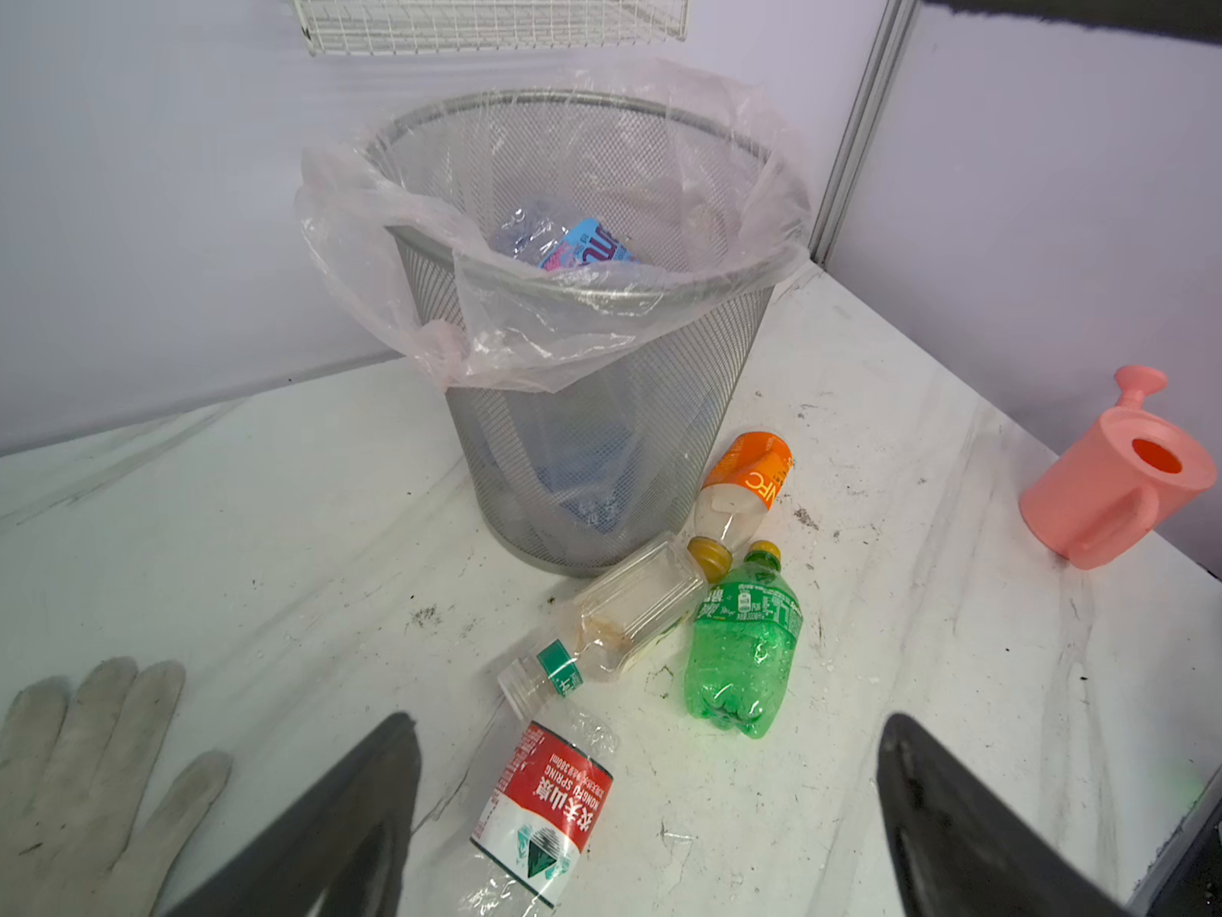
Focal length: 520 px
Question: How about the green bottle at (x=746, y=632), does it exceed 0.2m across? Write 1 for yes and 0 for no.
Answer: 0

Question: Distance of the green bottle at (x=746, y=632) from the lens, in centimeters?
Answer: 38.3

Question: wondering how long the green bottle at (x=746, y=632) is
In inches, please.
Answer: 5.8

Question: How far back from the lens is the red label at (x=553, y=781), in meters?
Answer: 0.299

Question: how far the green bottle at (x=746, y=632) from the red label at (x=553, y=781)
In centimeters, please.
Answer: 16.1

